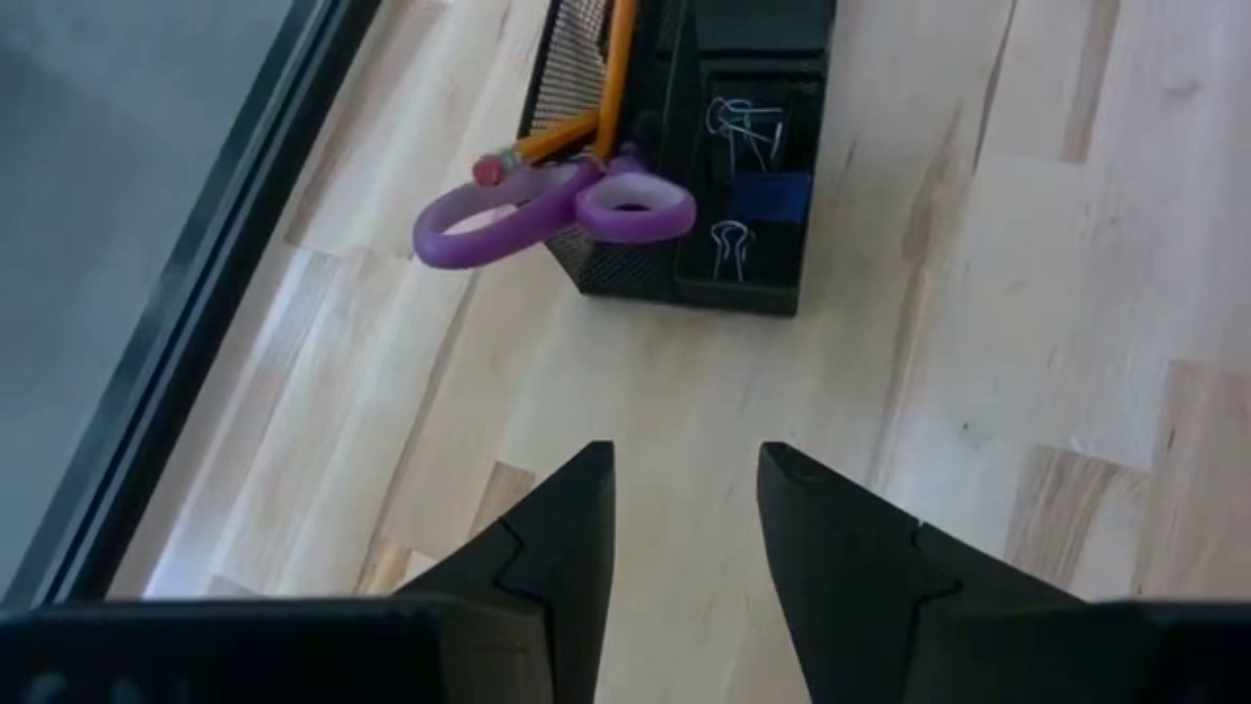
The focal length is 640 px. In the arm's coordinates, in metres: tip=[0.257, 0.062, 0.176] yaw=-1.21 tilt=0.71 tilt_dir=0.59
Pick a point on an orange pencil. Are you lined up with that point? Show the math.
Orange pencil: at (614, 71)
Where the gripper would land if lowered straight down: (735, 535)
Offset right in the picture ≈ -0.034 m
Offset up in the picture ≈ 0.173 m
Picture right, in the arm's axes = (cos(yaw), sin(yaw)) = (cos(-1.21), sin(-1.21)) = (0.353, -0.936)
Picture up, in the arm's axes = (-sin(yaw), cos(yaw)) = (0.936, 0.353)
Move = offset right × picture right + offset up × picture up = -0.034 × (0.353, -0.936) + 0.173 × (0.936, 0.353) = (0.150, 0.093) m
Goal = tip + move = (0.257, 0.062) + (0.150, 0.093) = (0.407, 0.155) m
Length of the move = √(0.150² + 0.093²) = 0.176 m
Lined up (within 0.02 m)? 0.176 ≥ 0.02, so no
